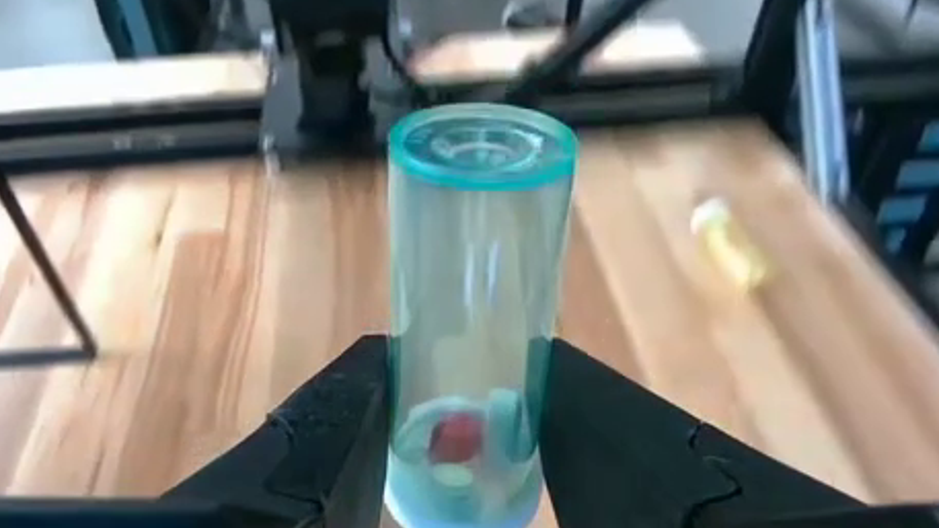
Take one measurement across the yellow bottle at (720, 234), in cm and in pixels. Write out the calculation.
Actual size ~ 6.5 cm
Endpoints: (700, 206), (757, 284)
Size in pixels = sqrt((757 - 700)**2 + (284 - 206)**2) = 97 px
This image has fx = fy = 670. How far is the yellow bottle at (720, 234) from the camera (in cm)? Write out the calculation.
Distance = focal length * actual size / size in pixels = 670 * 6.5 / 97 = 44.9 cm
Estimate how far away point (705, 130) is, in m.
0.561
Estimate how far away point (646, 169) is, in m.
0.526
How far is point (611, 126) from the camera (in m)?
0.564
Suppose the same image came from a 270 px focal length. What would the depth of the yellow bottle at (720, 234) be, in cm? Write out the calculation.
Distance = focal length * actual size / size in pixels = 270 * 6.5 / 97 = 18.1 cm
